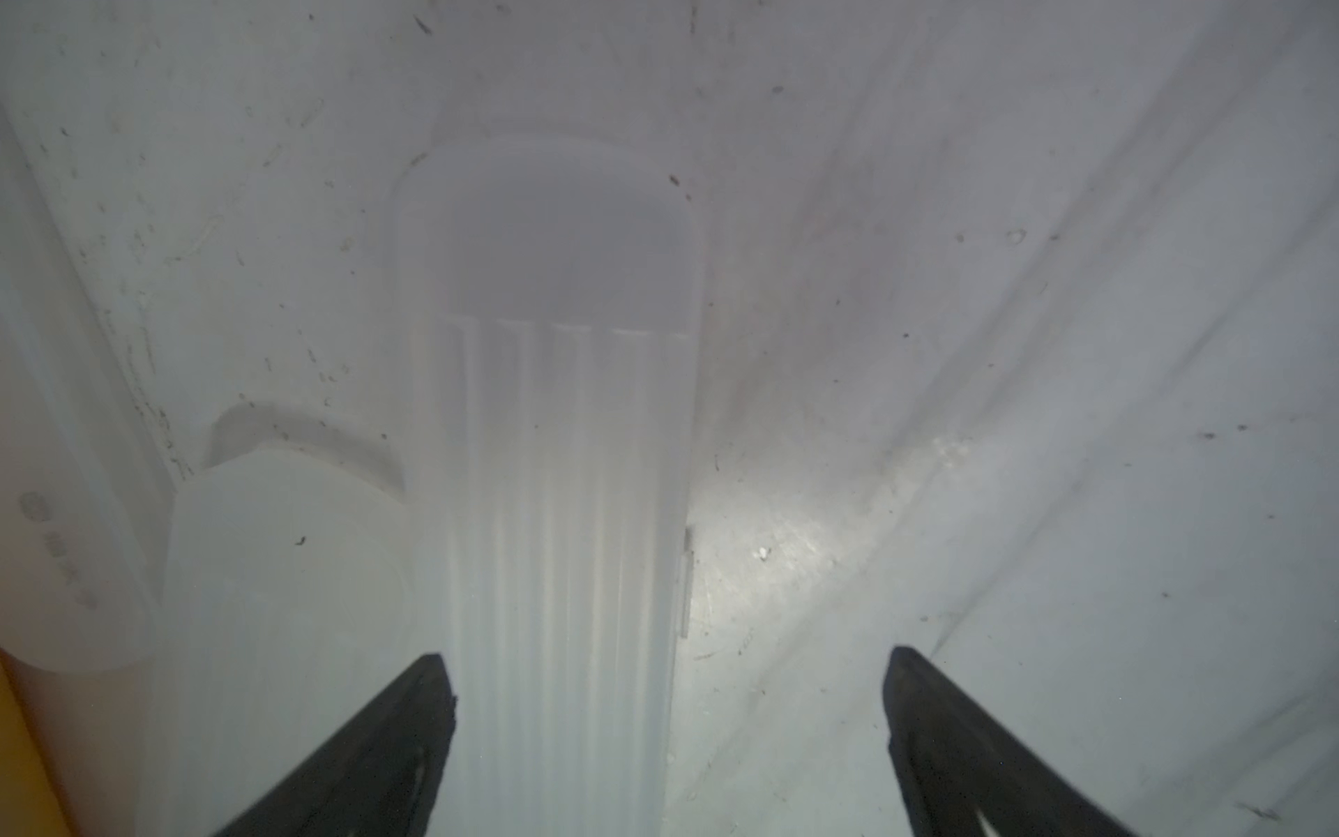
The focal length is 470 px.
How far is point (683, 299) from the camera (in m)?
0.12
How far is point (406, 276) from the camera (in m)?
0.13
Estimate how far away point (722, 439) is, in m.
0.13
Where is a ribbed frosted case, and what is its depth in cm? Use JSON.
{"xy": [546, 245], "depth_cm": 12.3}
